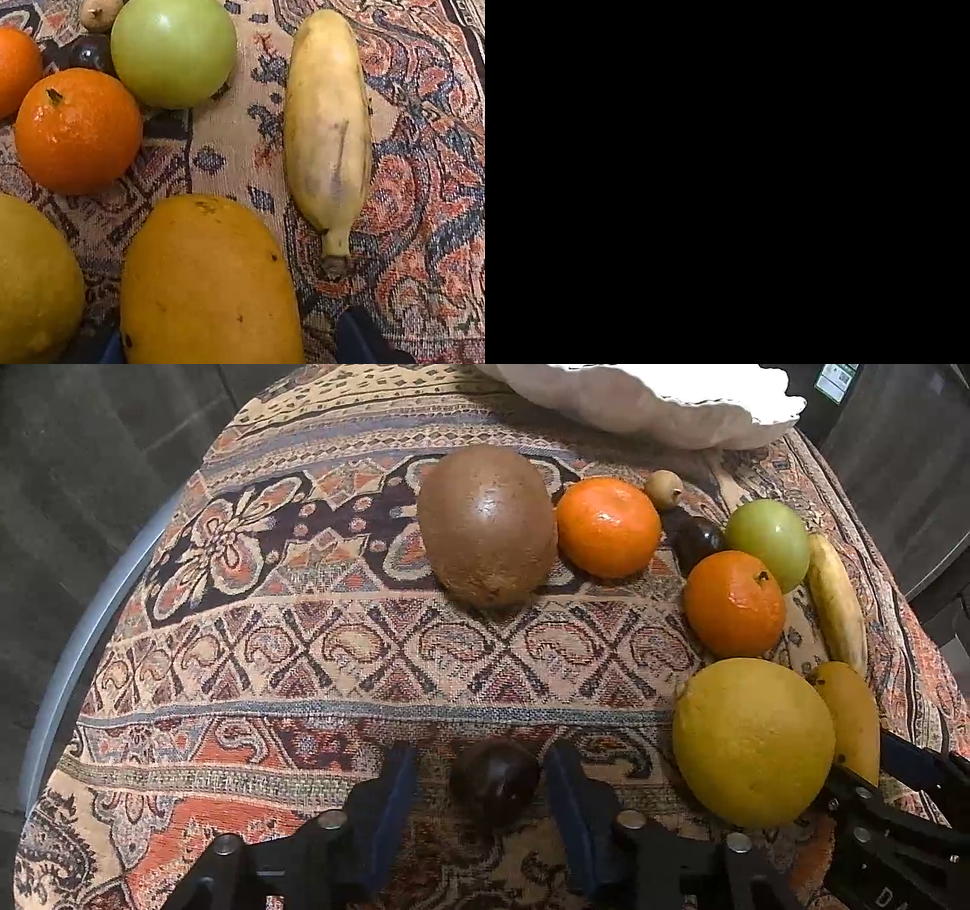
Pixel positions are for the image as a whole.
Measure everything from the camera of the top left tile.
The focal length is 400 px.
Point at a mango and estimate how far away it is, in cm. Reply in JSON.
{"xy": [213, 323], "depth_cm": 9.2}
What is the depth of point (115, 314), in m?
0.108
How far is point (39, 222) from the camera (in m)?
0.105
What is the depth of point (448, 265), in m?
0.124
